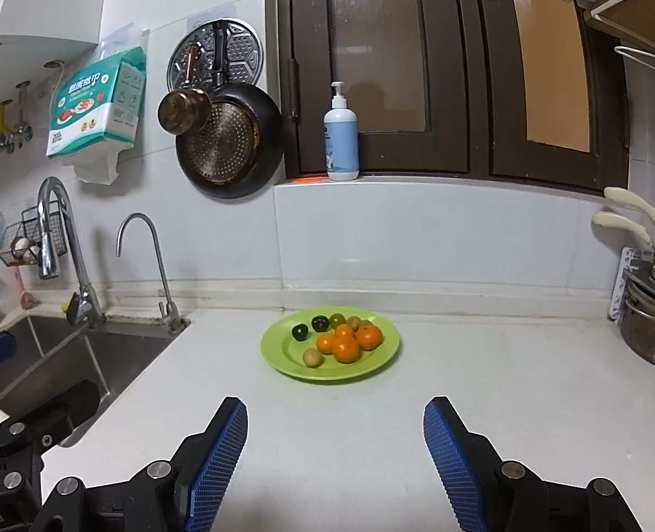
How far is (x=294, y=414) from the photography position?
387 mm

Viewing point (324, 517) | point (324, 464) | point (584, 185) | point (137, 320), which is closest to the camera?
point (324, 517)

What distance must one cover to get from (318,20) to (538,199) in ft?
1.795

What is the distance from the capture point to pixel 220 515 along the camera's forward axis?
24.6 centimetres

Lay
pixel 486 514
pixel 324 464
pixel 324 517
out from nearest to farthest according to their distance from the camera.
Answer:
1. pixel 486 514
2. pixel 324 517
3. pixel 324 464

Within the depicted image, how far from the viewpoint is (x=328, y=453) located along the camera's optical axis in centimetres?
32.5

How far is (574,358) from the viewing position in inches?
17.22

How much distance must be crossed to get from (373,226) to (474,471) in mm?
554

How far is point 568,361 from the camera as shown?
433mm

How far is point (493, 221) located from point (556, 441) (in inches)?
15.46

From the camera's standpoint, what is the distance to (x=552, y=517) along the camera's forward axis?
5.2cm

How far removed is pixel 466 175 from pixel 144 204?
2.229 ft

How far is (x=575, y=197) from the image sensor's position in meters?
0.516

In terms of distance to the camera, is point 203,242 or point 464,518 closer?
point 464,518

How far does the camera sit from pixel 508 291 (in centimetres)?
58.7

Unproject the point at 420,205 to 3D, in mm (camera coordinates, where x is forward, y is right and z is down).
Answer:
(580, 164, -110)

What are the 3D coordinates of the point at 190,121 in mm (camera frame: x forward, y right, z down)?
(525, -238, -259)

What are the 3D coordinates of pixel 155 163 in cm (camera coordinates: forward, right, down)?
(64.0, -36.5, -23.1)

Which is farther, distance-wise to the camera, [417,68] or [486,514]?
[417,68]

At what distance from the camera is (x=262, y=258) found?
0.670 metres

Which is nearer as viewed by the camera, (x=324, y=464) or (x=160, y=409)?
(x=324, y=464)

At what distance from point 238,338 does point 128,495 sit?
1.758 ft

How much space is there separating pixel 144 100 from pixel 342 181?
47.2cm
